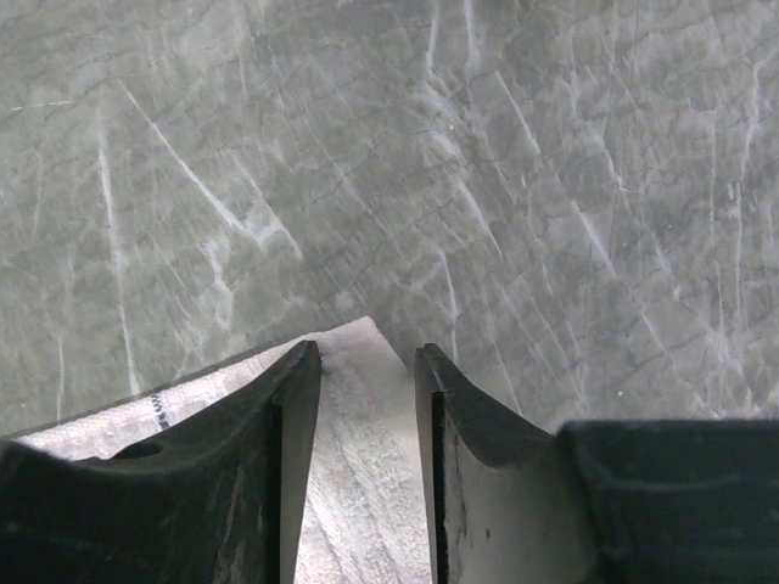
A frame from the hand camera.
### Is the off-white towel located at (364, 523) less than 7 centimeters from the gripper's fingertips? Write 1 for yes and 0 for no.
1

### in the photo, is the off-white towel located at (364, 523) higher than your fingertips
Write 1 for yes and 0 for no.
0

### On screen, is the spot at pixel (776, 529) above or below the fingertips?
below

